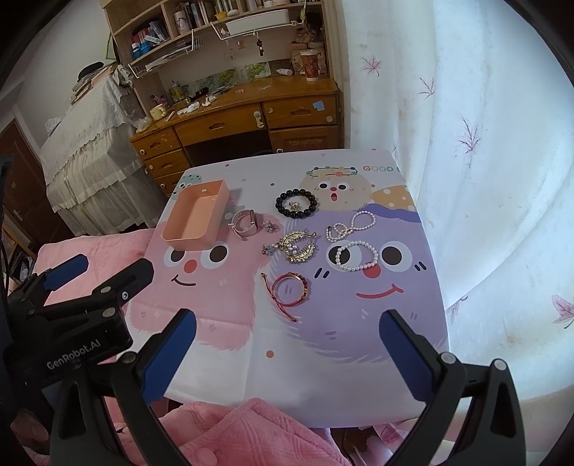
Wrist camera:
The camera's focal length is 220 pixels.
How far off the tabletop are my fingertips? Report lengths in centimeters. 22.9 cm.
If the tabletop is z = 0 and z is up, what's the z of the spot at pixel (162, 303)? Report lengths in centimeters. 0.0 cm.
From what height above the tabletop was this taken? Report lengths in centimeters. 35.5 cm.
